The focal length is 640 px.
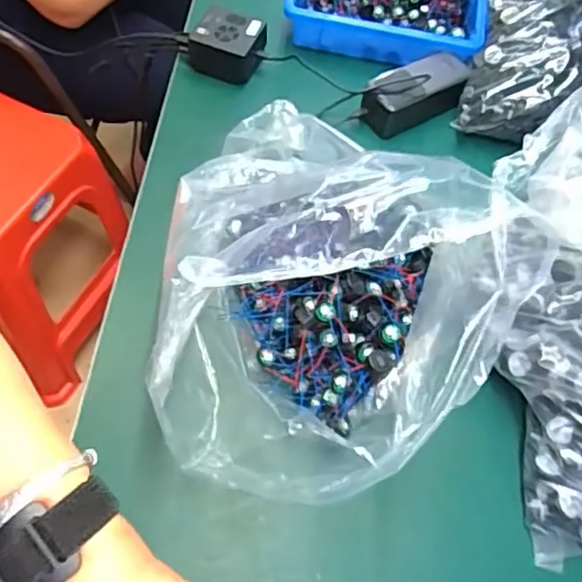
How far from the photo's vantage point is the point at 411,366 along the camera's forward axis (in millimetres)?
557

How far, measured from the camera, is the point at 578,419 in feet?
1.692

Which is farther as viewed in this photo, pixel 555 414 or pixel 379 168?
pixel 555 414

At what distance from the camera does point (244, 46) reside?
2.528ft

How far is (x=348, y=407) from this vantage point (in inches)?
21.52

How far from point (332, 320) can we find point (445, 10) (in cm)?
51.6

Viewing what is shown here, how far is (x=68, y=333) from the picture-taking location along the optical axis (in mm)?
1118

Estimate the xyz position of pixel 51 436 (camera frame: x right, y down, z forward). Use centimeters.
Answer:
(-11.1, 6.7, 30.0)

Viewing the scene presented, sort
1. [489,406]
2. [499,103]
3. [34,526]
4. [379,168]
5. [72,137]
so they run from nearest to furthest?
1. [34,526]
2. [379,168]
3. [489,406]
4. [499,103]
5. [72,137]

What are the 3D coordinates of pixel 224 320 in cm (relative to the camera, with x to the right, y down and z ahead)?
(-5.8, 2.5, 55.8)

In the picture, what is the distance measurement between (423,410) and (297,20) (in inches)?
21.41

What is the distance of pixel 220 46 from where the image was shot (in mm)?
760

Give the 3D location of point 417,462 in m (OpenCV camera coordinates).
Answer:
(0.111, 0.150, 0.583)

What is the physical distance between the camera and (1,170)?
1.042 m

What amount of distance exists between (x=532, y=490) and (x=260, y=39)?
1.904 feet

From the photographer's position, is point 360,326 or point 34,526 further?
point 360,326

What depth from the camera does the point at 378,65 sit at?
0.817 meters

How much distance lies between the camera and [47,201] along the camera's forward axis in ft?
3.333

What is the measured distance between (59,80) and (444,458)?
0.870 metres

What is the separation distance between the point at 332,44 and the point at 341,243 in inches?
18.04

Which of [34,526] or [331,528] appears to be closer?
[34,526]

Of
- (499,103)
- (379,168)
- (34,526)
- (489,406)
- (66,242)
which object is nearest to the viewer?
(34,526)

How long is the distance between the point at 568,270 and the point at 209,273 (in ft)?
1.006
